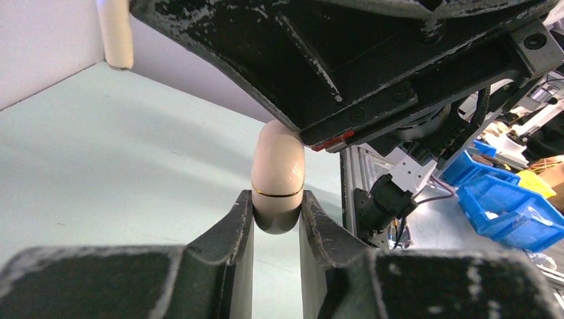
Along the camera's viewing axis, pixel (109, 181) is 50.0 cm out.
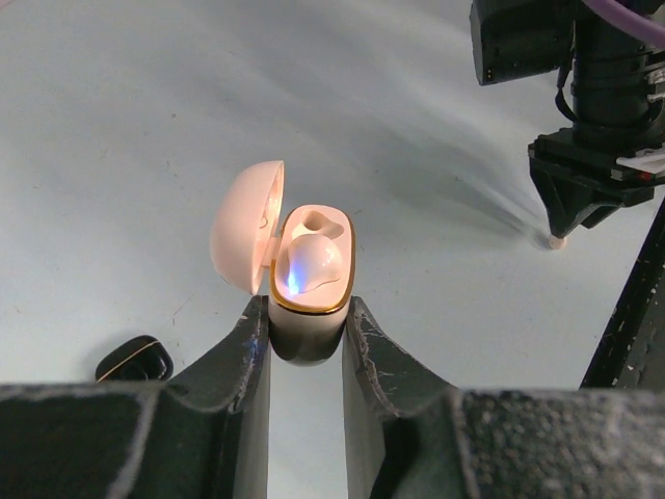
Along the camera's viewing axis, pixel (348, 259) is 11.9 cm out.
